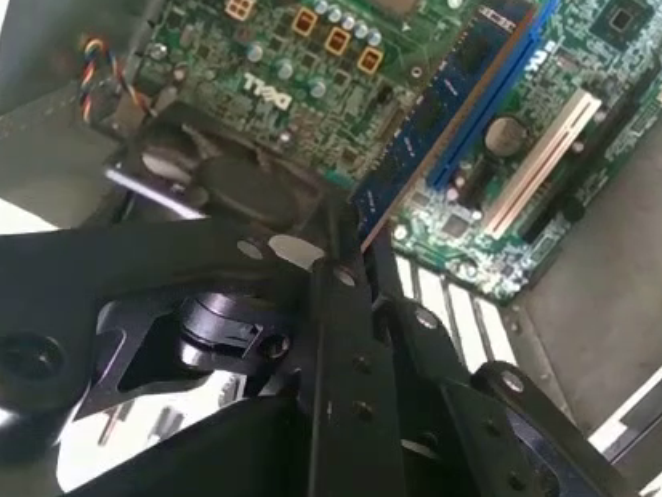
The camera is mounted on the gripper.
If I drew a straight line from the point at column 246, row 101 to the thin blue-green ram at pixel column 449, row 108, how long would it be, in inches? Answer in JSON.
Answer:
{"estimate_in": 8.3}
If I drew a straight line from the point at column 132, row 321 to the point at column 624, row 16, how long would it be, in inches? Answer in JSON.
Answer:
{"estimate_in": 11.7}
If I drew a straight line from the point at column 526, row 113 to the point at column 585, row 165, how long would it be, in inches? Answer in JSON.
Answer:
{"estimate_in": 1.7}
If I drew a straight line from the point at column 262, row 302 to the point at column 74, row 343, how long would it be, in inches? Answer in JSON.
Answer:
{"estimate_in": 1.5}
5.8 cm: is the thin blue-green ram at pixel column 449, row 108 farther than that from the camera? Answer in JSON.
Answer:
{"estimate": true}
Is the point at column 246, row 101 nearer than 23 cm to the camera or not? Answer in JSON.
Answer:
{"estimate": false}
